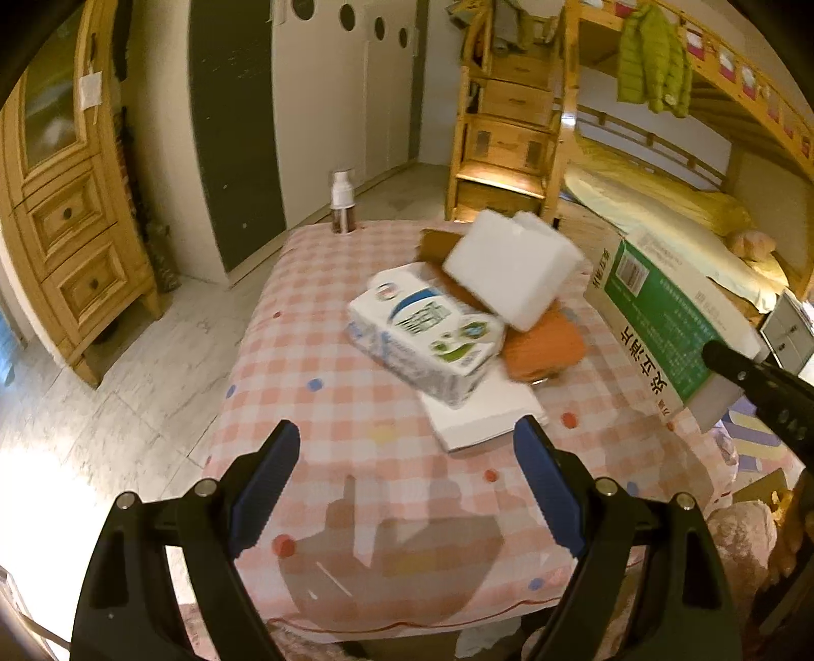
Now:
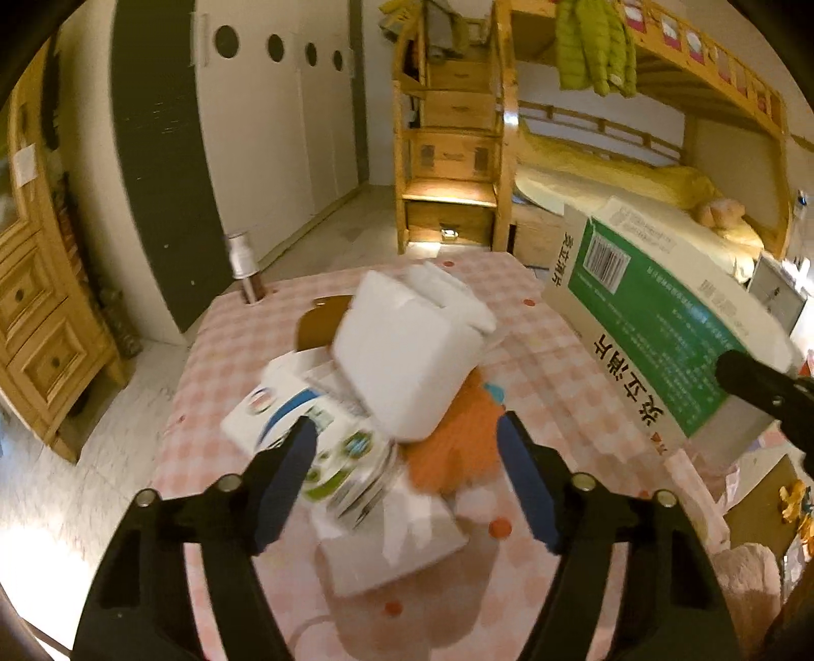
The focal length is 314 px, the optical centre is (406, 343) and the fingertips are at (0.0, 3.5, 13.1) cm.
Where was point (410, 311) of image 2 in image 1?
[527, 236]
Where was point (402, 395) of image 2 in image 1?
[520, 292]
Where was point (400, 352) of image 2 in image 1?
[518, 263]
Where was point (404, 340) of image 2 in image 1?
[521, 255]
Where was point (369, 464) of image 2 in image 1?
[488, 341]
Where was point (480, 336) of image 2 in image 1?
[573, 262]
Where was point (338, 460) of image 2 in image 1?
[460, 339]
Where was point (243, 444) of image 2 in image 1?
[375, 320]
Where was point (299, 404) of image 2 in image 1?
[421, 298]
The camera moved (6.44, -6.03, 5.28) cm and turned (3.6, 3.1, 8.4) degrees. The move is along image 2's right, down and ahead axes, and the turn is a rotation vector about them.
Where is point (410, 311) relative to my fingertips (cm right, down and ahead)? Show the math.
In image 1: (527, 236)
Lens distortion: too large to triangulate
Depth by eye ≈ 16.8 cm
Right of the camera = (x - centre x) × depth / focal length = (410 - 406) × 16.8 / 314 = 0.2 cm
Down from the camera = (y - centre y) × depth / focal length = (311 - 343) × 16.8 / 314 = -1.7 cm
From the fingertips = (right, down, depth) - fingertips = (0.2, -1.7, 16.8) - (0.0, 3.5, 13.1) = (0.2, -5.2, 3.7) cm
Between the fingers? no
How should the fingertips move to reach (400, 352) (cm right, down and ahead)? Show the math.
In image 1: (518, 263)
Lens distortion: too large to triangulate
Depth by eye ≈ 16.3 cm
Right of the camera = (x - centre x) × depth / focal length = (400 - 406) × 16.3 / 314 = -0.3 cm
Down from the camera = (y - centre y) × depth / focal length = (352 - 343) × 16.3 / 314 = 0.5 cm
From the fingertips = (right, down, depth) - fingertips = (-0.3, 0.5, 16.3) - (0.0, 3.5, 13.1) = (-0.3, -3.0, 3.2) cm
Between the fingers? no
